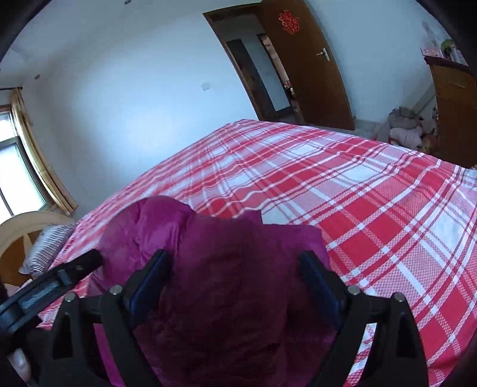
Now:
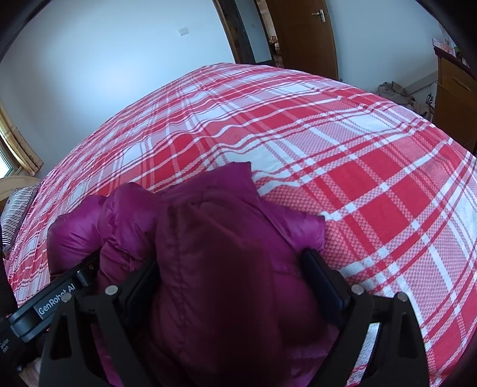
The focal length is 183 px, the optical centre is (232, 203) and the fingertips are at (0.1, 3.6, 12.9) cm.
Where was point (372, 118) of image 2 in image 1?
[362, 168]
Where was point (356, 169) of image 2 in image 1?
[340, 217]
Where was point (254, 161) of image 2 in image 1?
[270, 219]
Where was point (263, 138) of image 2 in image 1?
[276, 202]
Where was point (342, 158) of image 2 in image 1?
[331, 210]
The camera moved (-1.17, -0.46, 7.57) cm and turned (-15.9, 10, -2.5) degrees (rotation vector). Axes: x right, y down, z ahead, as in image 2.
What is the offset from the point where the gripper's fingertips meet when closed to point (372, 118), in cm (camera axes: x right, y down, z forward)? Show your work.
Same point in image 1: (362, 168)
Lens distortion: too large to triangulate
Estimated depth ≈ 15.9 cm
Right of the camera ≈ 17.4 cm
Down from the camera ≈ -10.5 cm
From the fingertips = (right, down, depth) - fingertips = (17.4, -10.5, 15.9) - (0.1, 3.6, 12.9) = (17.3, -14.1, 3.0) cm
Between the fingers? no
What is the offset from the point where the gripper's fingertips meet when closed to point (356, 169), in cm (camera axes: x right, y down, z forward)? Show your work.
Same point in image 1: (340, 217)
Lens distortion: too large to triangulate
Estimated depth ≈ 12.4 cm
Right of the camera ≈ 10.2 cm
Down from the camera ≈ -2.8 cm
From the fingertips = (right, down, depth) - fingertips = (10.2, -2.8, 12.4) - (0.1, 3.6, 12.9) = (10.1, -6.4, -0.5) cm
Between the fingers? no
